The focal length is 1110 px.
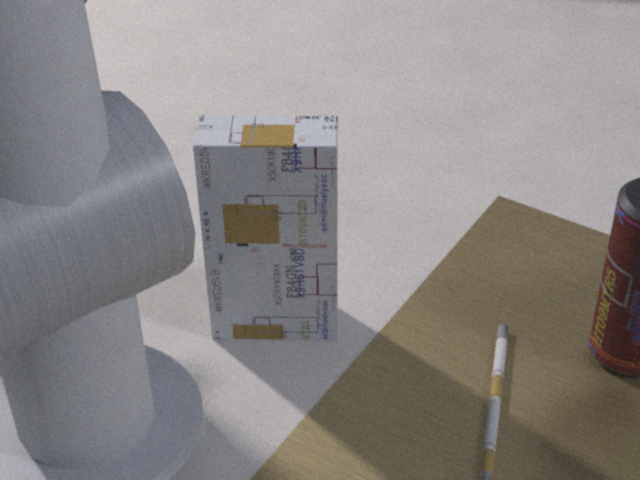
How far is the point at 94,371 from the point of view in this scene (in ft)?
1.981

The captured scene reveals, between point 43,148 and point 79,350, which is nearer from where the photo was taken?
point 43,148

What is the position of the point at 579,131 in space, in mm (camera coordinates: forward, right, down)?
(977, 229, -96)

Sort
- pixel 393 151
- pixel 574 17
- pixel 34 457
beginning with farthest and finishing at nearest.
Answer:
pixel 574 17
pixel 393 151
pixel 34 457

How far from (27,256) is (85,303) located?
47 mm

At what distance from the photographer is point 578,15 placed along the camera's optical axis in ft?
3.747

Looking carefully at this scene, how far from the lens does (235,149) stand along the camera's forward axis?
67.6 centimetres

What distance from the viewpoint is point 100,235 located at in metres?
0.544

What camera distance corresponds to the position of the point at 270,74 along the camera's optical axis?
41.63 inches

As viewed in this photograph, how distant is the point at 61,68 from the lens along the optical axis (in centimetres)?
50.3

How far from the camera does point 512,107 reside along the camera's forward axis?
1.008 meters

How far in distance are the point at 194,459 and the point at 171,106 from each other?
434 mm

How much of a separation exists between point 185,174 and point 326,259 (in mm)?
244

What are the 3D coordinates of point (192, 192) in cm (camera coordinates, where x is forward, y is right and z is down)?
(91.3, -10.5, -3.9)

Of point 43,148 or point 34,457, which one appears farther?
point 34,457

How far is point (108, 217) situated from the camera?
1.789ft

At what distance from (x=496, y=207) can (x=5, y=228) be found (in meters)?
0.471

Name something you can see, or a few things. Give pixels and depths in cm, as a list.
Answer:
- pen (494, 403): 71.9 cm
